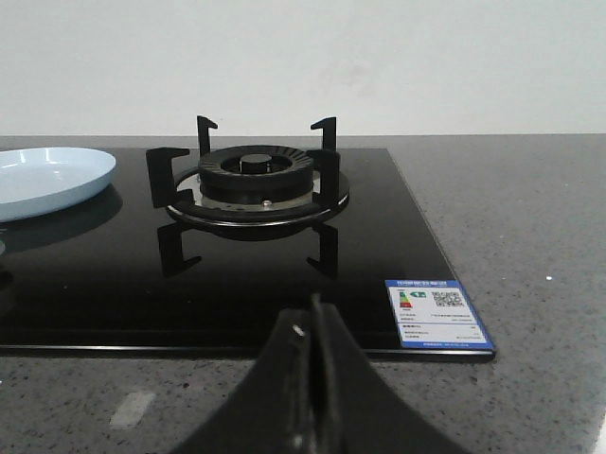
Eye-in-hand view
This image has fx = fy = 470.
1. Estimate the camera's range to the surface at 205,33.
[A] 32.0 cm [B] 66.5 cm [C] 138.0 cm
[B]
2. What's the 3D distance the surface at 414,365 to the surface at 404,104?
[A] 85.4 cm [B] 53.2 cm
[B]
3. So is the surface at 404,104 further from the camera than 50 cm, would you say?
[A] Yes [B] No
[A]
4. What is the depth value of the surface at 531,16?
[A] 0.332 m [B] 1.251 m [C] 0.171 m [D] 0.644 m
[D]
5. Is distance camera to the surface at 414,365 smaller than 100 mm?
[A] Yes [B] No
[B]
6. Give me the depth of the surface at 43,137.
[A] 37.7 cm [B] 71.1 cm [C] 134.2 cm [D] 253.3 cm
[B]
